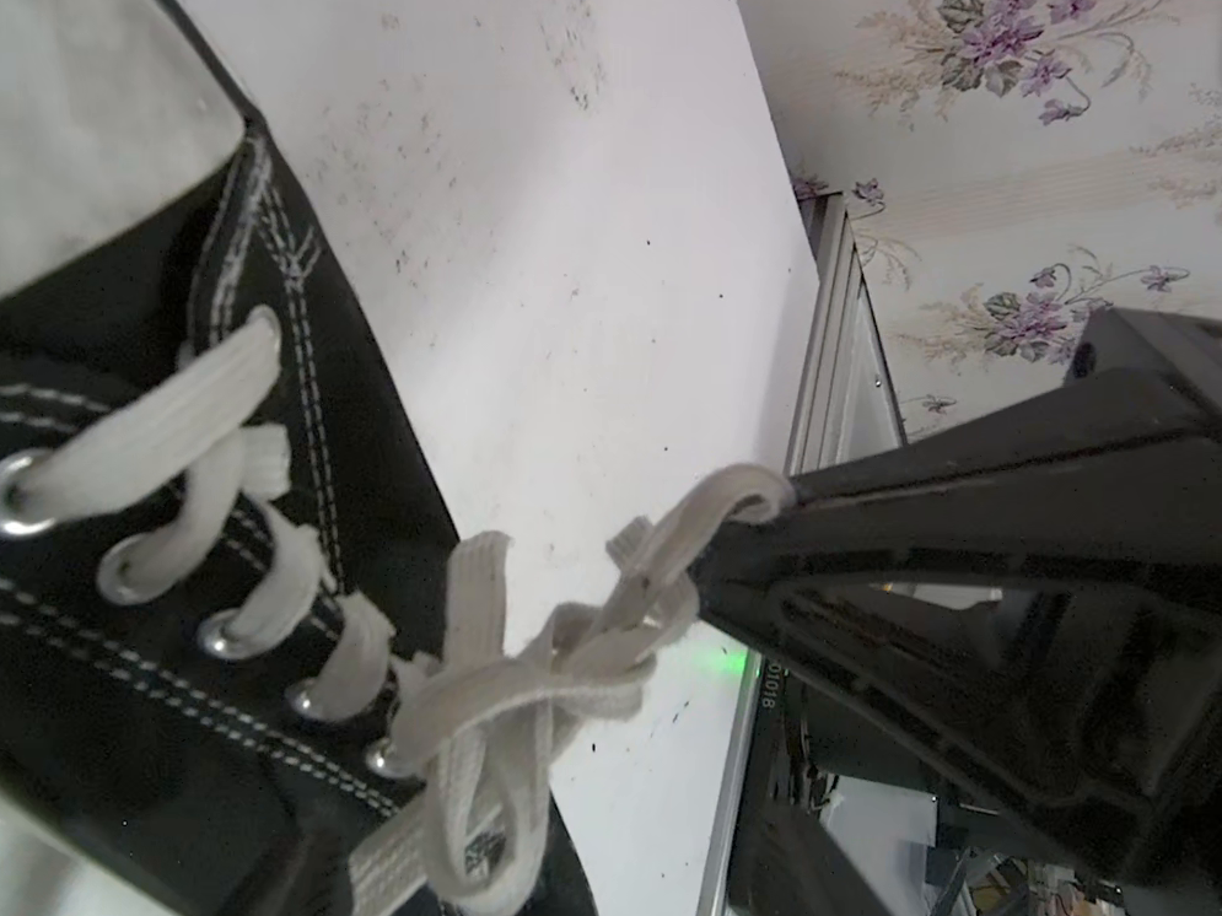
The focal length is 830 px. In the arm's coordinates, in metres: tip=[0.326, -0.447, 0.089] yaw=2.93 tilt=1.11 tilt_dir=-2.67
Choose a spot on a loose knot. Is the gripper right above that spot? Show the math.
Loose knot: pixel (517, 690)
Where the gripper would land: (421, 815)
Offset right in the image ≈ 0.008 m
Offset up in the image ≈ 0.014 m
Image right, in the arm's axes = (cos(yaw), sin(yaw)) = (cos(2.93), sin(2.93)) = (-0.978, 0.210)
Image up, in the arm's axes = (-sin(yaw), cos(yaw)) = (-0.210, -0.978)
Move = offset right × image right + offset up × image up = 0.008 × (-0.978, 0.210) + 0.014 × (-0.210, -0.978) = (-0.011, -0.012) m
Target = tip + move = (0.326, -0.447) + (-0.011, -0.012) = (0.315, -0.459) m
Length of the move = √((-0.011)² + (-0.012)²) = 0.016 m
Lined up (within 0.02 m)? 0.016 < 0.02, so yes
